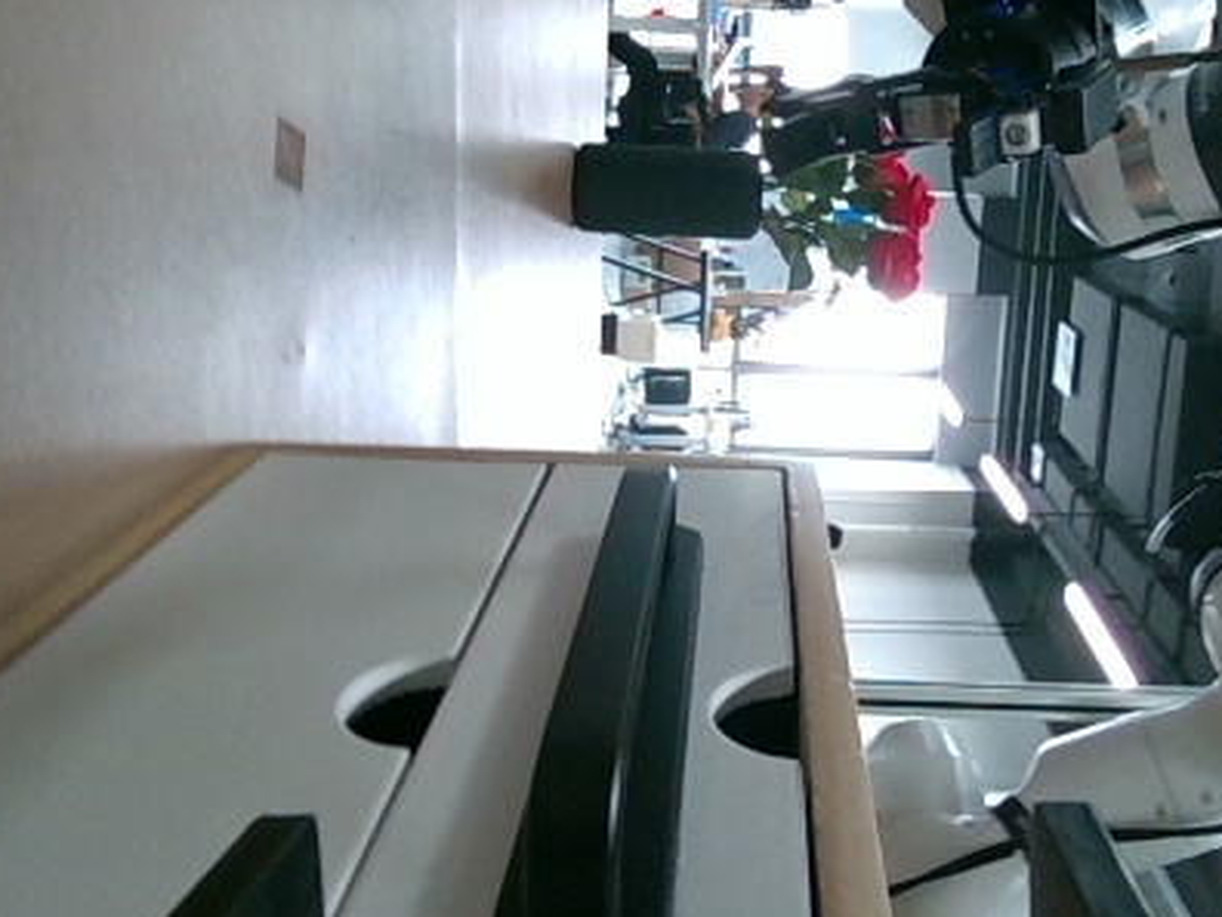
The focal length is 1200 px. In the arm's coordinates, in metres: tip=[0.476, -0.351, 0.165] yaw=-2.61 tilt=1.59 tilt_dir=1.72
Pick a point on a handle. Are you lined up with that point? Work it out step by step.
Handle: pixel (594, 798)
Spot straight below the gripper: left of the picture
Offset right in the picture ≈ -0.012 m (as if seen from straight overhead; perspective puts the point's pixel right of the landing spot)
Offset up in the picture ≈ -0.017 m
Picture right, in the arm's axes = (cos(yaw), sin(yaw)) = (cos(-2.61), sin(-2.61)) = (-0.862, -0.507)
Picture up, in the arm's axes = (-sin(yaw), cos(yaw)) = (0.507, -0.862)
Move = offset right * picture right + offset up * picture up = -0.012 * (-0.862, -0.507) + (-0.017) * (0.507, -0.862) = (0.002, 0.021) m
Target = tip + move = (0.476, -0.351) + (0.002, 0.021) = (0.478, -0.330) m
Length of the move = sqrt(0.002^2 + 0.021^2) = 0.021 m
Lined up (within 0.02 m)? 0.021 >= 0.02, so no
